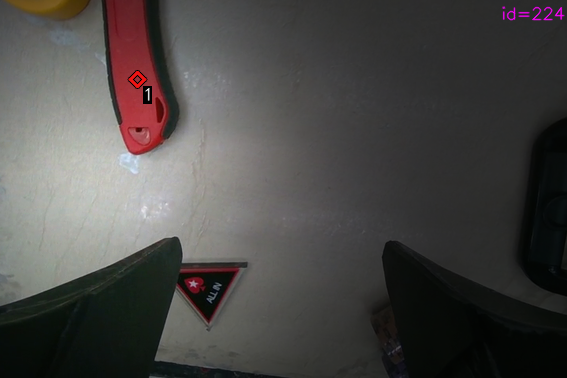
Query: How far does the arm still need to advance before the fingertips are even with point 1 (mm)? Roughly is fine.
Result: 116
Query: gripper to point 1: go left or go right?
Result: left
